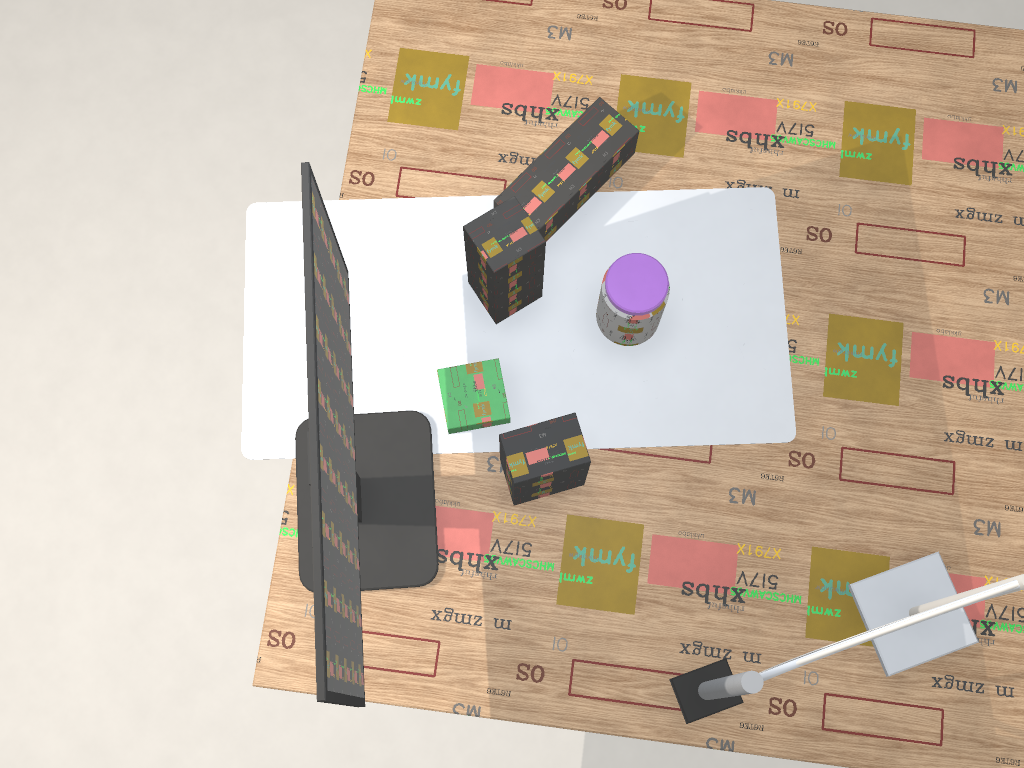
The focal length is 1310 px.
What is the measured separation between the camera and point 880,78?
5.793 ft

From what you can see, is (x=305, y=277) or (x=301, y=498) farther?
(x=301, y=498)

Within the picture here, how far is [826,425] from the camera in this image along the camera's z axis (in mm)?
1643

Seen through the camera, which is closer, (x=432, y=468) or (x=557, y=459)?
(x=557, y=459)

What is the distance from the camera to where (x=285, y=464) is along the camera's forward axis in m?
2.302

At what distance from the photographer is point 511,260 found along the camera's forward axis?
4.880 ft

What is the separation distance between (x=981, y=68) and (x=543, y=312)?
2.262ft

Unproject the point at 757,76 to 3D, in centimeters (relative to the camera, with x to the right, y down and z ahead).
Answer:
(33.2, -41.6, 176.6)

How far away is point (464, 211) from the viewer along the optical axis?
67.53 inches

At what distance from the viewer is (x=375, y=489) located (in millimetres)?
1611

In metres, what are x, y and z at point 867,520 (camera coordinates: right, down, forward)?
(0.439, 0.169, 1.612)

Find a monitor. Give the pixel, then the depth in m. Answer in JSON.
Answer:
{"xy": [380, 475], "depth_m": 1.615}

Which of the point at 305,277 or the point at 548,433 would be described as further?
the point at 548,433

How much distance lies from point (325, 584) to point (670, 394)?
0.637 metres

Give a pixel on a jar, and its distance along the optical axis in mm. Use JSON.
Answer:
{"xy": [632, 299], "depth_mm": 1541}

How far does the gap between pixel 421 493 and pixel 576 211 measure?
1.391 ft

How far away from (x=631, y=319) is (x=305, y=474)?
444 millimetres

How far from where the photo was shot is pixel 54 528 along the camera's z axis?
2274mm

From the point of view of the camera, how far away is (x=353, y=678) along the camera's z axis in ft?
4.330
